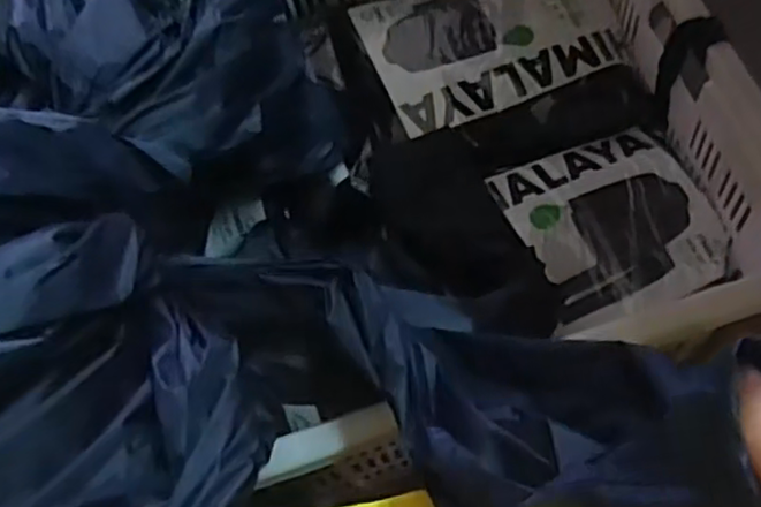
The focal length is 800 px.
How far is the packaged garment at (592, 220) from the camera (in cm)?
82.8
